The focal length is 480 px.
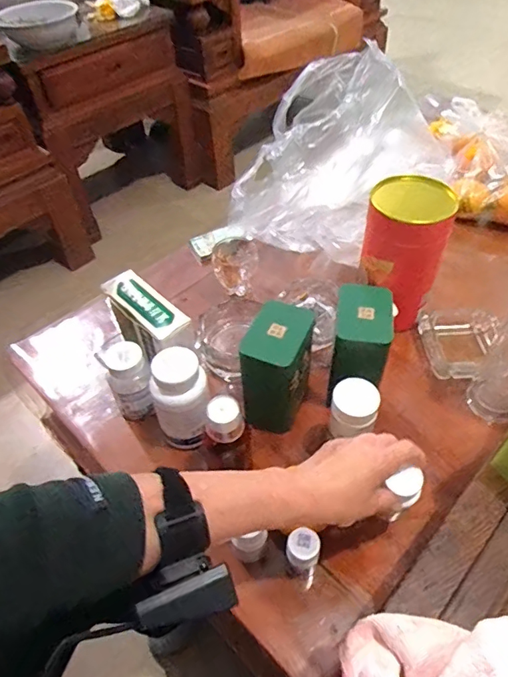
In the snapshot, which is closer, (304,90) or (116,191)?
(304,90)

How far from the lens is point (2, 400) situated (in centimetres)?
119.5

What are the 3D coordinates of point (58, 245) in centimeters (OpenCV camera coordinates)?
(-60.9, -29.2, 150.9)

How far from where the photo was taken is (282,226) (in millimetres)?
797

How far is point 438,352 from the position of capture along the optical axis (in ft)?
2.195

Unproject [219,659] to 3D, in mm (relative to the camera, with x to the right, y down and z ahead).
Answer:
(-59, 541, 816)

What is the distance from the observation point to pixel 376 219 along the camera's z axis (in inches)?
23.83

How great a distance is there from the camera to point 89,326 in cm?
74.7

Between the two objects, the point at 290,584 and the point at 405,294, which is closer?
the point at 290,584

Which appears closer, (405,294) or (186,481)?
(186,481)

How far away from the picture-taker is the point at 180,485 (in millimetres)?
354

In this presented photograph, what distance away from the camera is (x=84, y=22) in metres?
1.450

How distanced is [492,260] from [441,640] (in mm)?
654

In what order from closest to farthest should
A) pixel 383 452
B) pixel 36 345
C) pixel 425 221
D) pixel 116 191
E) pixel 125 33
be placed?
pixel 383 452 < pixel 425 221 < pixel 36 345 < pixel 125 33 < pixel 116 191

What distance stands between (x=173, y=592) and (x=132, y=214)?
1.564 meters

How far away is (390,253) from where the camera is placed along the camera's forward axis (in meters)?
0.610

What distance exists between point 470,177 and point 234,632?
781mm

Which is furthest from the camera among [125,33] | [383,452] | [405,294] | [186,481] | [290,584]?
[125,33]

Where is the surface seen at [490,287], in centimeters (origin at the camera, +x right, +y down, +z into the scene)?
(39.1, -8.4, 80.0)

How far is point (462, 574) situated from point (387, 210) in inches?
15.75

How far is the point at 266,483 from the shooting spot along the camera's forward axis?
14.94 inches

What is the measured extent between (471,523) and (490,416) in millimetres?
203

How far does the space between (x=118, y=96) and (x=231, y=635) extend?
4.613 feet
